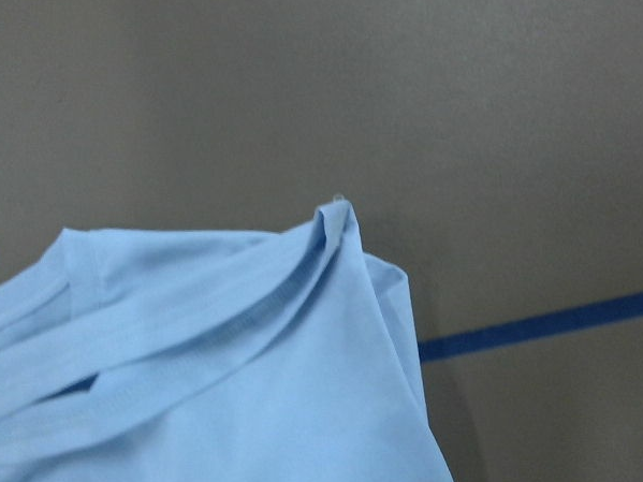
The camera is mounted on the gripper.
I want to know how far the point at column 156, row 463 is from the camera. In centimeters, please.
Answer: I'd estimate 25 centimeters.
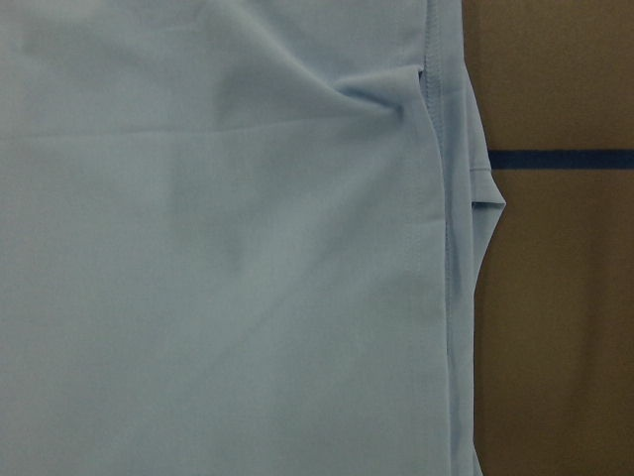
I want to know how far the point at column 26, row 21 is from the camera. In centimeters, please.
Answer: I'd estimate 30 centimeters.
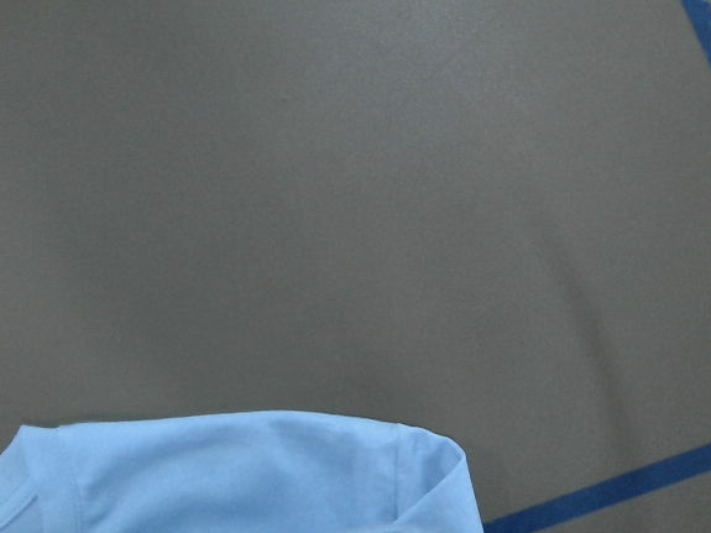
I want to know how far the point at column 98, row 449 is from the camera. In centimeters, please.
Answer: I'd estimate 25 centimeters.
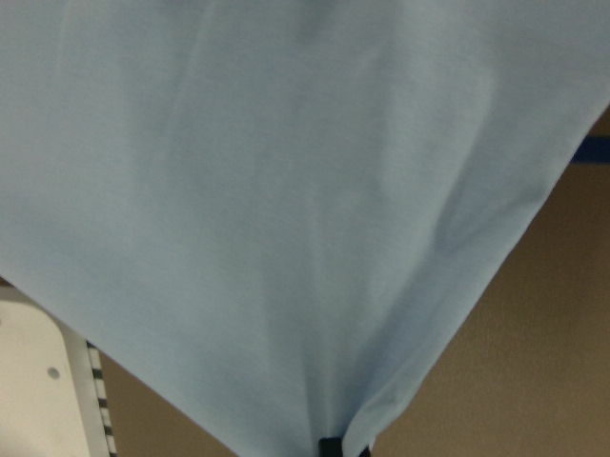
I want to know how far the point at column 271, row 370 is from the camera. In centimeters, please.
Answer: I'd estimate 18 centimeters.
